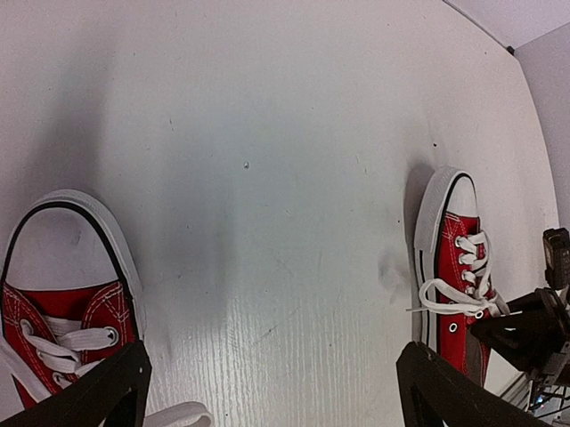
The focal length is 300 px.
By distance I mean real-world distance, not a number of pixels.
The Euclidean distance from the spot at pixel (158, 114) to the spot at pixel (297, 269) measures 14.8 cm.
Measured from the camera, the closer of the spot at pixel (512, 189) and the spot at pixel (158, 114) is the spot at pixel (158, 114).
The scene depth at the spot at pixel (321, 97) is 25.1 cm.
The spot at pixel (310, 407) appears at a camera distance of 20.3 cm.
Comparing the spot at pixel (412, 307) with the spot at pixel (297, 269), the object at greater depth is the spot at pixel (412, 307).
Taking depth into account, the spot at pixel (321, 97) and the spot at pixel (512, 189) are 37.9 cm apart.
